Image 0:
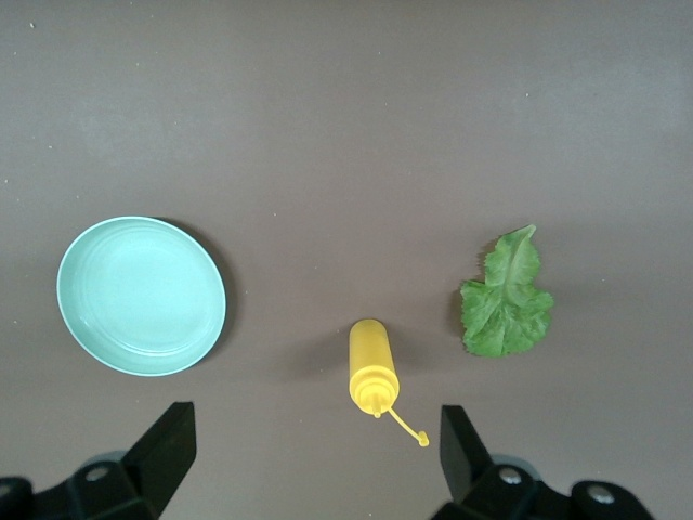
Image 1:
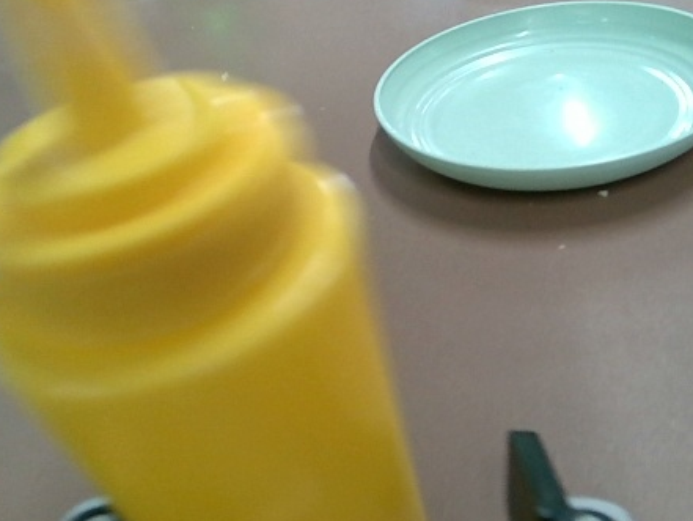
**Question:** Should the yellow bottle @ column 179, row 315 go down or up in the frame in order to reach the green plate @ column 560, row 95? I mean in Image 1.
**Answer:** Up.

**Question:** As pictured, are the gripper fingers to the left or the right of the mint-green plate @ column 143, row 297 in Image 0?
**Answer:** Right.

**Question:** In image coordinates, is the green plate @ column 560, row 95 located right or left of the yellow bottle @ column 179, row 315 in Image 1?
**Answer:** Right.

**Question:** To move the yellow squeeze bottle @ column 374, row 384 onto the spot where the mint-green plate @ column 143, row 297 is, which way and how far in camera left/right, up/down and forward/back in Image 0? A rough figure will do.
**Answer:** Left 0.28 m / up 0.07 m / forward 0.13 m.

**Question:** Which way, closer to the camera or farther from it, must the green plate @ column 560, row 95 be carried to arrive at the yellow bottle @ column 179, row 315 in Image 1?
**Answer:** Closer.

